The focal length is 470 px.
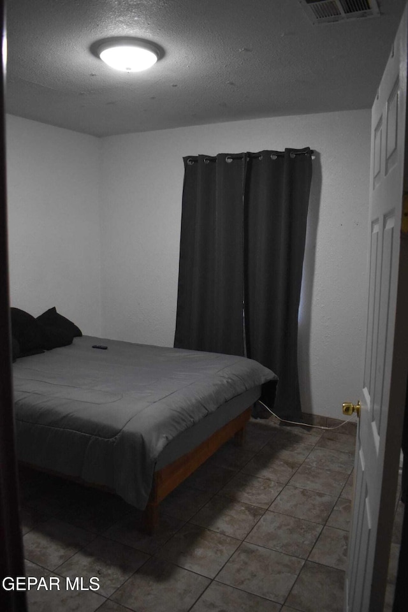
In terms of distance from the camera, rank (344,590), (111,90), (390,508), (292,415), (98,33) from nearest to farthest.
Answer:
(390,508) → (344,590) → (98,33) → (111,90) → (292,415)

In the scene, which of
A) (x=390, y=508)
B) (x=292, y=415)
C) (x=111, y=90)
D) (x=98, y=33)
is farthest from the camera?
(x=292, y=415)

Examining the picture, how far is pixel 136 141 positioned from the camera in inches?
186

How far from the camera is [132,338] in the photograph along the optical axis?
5008 mm

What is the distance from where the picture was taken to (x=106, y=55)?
2.57m

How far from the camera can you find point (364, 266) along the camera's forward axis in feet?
12.5

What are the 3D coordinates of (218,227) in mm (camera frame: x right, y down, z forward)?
(136, -708, 4238)

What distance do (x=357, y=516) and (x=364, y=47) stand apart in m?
2.30

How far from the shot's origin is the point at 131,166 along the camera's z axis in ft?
15.7

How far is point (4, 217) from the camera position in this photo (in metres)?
0.70

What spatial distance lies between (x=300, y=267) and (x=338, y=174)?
2.68 feet

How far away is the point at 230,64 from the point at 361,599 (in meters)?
2.70

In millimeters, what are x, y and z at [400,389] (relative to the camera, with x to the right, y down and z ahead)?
(453, 192, 1078)

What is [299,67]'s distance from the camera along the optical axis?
9.18 ft

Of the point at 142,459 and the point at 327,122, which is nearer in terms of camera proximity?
the point at 142,459

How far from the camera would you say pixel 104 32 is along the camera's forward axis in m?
2.36

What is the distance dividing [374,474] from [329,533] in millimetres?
1546

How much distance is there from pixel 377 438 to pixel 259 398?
2454 millimetres

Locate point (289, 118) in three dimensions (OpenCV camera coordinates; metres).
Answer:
(0.72, -1.59, 3.97)

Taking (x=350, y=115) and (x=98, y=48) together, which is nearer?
(x=98, y=48)

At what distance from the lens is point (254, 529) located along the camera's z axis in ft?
8.50

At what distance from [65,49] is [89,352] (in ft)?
7.28

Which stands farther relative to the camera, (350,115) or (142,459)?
(350,115)
